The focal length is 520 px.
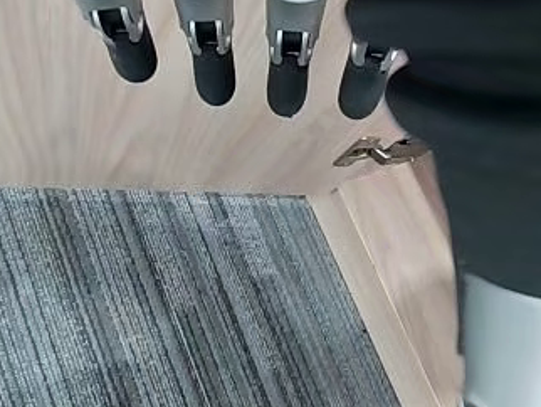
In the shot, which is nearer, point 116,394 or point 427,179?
point 116,394

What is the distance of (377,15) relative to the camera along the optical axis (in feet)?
0.213

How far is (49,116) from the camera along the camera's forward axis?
0.376 m

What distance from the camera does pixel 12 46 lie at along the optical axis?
0.972 feet

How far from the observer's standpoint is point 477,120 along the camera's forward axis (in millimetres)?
63

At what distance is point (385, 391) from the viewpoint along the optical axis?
1.958 feet

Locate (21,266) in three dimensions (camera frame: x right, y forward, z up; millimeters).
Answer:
(-241, 495, -61)

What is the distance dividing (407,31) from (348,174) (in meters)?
0.502

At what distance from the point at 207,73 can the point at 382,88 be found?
5.8cm

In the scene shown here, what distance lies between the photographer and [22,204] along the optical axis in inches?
20.27

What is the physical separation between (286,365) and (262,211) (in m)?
0.179

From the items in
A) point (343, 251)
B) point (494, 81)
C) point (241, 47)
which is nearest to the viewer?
point (494, 81)

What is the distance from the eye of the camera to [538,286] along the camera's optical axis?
0.233ft

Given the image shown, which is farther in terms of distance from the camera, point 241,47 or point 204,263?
point 204,263

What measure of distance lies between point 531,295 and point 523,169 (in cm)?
2.0

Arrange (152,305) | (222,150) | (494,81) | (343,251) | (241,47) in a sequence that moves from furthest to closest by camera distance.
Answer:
(343,251)
(152,305)
(222,150)
(241,47)
(494,81)

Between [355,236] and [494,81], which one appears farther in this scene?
[355,236]

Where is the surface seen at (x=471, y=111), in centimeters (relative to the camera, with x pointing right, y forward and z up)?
(2.3, 6.3, 1.1)

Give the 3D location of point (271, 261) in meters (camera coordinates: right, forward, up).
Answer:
(0.000, 0.600, -0.067)

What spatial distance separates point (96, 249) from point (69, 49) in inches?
10.50

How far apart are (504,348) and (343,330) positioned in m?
0.542

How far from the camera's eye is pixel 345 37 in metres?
0.342

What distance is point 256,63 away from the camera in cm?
35.0
